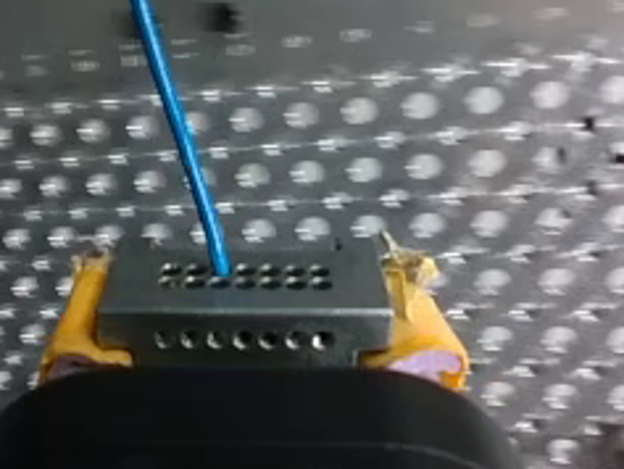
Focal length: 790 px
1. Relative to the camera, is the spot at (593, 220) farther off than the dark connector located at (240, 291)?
Yes.
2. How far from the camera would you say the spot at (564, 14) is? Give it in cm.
Close to 26.6 cm.
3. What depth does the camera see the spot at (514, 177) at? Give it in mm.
Approximately 282 mm.
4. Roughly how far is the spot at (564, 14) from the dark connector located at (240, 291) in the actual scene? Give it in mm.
I'd say 195 mm.
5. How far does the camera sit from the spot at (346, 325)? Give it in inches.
About 4.3 in from the camera.
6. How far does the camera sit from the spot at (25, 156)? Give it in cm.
It's roughly 30.2 cm from the lens.
